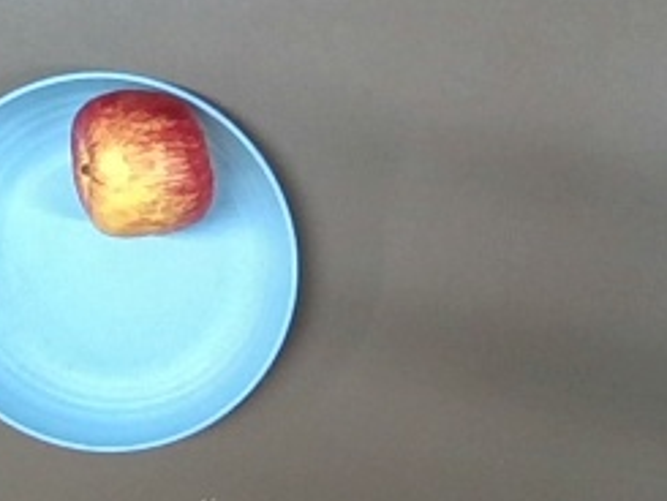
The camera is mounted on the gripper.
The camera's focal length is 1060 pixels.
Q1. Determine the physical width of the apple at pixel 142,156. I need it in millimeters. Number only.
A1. 65

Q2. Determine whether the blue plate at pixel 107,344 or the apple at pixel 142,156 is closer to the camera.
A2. apple

